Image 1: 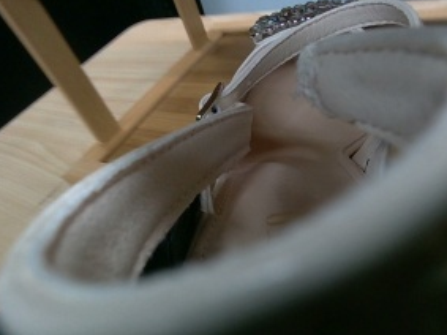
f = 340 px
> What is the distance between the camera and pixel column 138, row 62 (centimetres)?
37.0 cm or so.
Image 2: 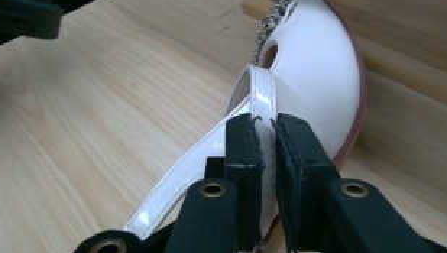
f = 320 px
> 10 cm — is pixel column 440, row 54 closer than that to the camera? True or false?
false
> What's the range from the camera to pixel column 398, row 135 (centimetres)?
19.3 cm from the camera.
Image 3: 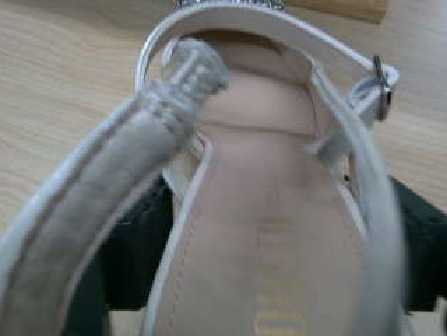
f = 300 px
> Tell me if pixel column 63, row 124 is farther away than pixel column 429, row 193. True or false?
true
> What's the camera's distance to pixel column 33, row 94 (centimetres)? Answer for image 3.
Its depth is about 18.2 cm.
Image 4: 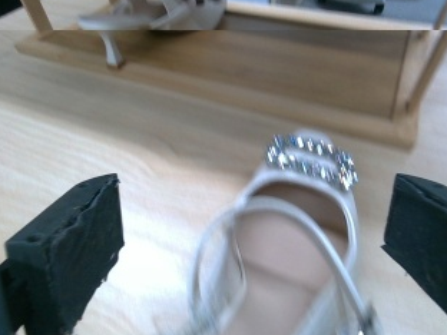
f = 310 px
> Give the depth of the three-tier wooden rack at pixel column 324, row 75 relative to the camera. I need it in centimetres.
31.6 cm from the camera.
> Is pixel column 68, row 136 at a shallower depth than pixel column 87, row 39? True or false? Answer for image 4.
true
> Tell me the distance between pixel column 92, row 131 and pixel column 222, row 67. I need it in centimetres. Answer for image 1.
About 11.7 cm apart.
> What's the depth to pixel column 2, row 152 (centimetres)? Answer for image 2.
It's roughly 23.0 cm from the lens.
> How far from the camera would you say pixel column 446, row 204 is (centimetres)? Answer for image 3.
Approximately 13.8 cm.
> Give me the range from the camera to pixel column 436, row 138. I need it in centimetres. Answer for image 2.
18.8 cm.
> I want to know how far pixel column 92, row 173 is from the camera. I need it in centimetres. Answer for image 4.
Roughly 25.3 cm.
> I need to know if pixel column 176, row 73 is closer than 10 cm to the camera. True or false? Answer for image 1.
false
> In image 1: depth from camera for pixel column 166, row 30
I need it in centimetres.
About 41.6 cm.
